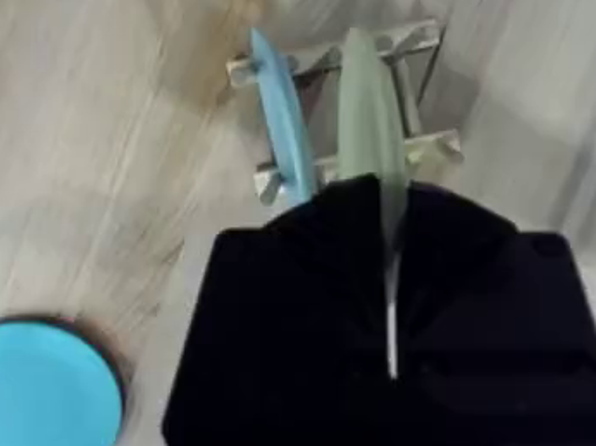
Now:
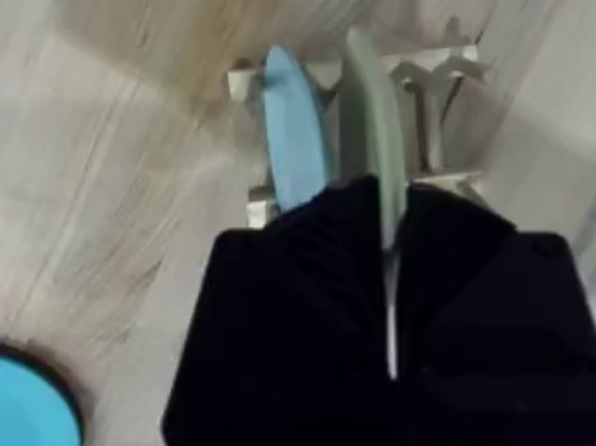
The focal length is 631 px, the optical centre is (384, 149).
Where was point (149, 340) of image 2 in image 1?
[176, 313]
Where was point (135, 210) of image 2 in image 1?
[160, 197]
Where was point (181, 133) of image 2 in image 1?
[195, 129]
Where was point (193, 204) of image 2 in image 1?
[208, 190]
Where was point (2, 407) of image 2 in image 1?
[56, 374]
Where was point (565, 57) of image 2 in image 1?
[524, 44]
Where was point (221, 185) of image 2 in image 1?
[230, 172]
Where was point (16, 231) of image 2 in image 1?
[65, 219]
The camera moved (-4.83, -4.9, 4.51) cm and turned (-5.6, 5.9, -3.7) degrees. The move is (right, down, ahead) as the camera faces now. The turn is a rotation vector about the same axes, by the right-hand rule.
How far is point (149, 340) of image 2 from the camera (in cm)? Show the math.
Match in image 1: (176, 313)
Lens distortion: small
With the camera's turn undone = (176, 313) rotated by (5.6, -5.9, 3.7) degrees = (98, 238)
Shift in y = 238 - 340 = -102 px
Pixels from centre = 238 - 149 = 89 px
Depth = (focal length * move down - pixels from centre * move ahead) / shift = (631 * (-4.9) - 89 * 4.51) / (-102) = (-3091.9 - 401.39) / (-102) = -3493.29 / (-102) = 34.2 cm
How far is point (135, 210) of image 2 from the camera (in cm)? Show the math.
Match in image 1: (160, 197)
Lens distortion: small
With the camera's turn undone = (160, 197) rotated by (5.6, -5.9, 3.7) degrees = (83, 119)
Shift in y = 119 - 210 = -91 px
Pixels from centre = 119 - 149 = -30 px
Depth = (focal length * move down - pixels from centre * move ahead) / shift = (631 * (-4.9) - (-30) * 4.51) / (-91) = (-3091.9 - (-135.3)) / (-91) = -2956.6 / (-91) = 32.5 cm
